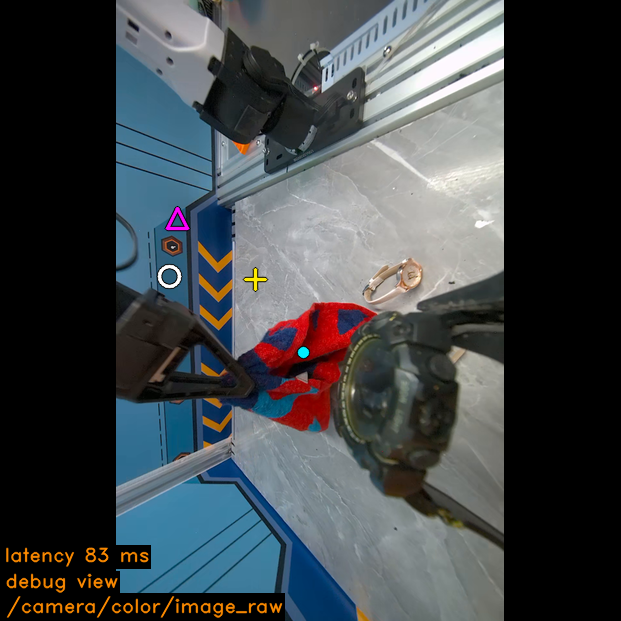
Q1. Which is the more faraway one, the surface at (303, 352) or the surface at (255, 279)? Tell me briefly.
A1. The surface at (255, 279) is deeper.

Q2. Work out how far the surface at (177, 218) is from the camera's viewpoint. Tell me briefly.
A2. Its depth is about 53.1 cm.

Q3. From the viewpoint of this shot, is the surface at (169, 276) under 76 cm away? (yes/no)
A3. Yes.

